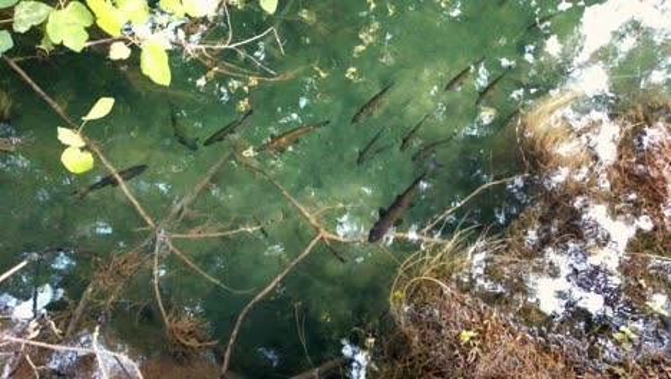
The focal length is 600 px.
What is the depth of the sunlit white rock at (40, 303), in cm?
372.1
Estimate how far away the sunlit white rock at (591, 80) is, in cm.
487.1
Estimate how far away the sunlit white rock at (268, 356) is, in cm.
385.0
